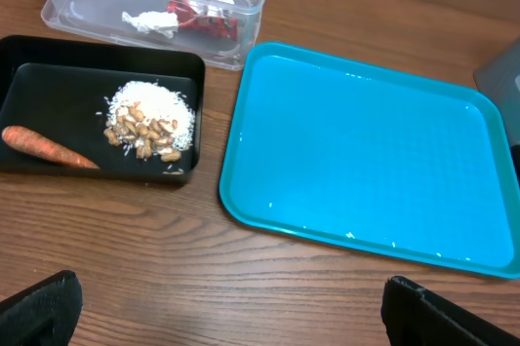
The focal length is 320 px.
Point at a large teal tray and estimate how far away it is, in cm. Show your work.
Pixel: (370, 167)
Endpoints: (231, 126), (519, 192)
Apparent size = sqrt((519 - 231)**2 + (192 - 126)**2) = 295 px
True size ~ 41.4 cm
Depth = focal length * true size / apparent size = 320 * 41.4 / 295 = 44.9 cm
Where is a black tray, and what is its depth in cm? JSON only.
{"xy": [49, 78], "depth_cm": 43.6}
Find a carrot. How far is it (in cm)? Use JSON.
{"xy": [24, 140], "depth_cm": 34.7}
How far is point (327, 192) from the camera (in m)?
0.417
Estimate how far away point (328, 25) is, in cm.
55.7
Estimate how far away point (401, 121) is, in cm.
48.5
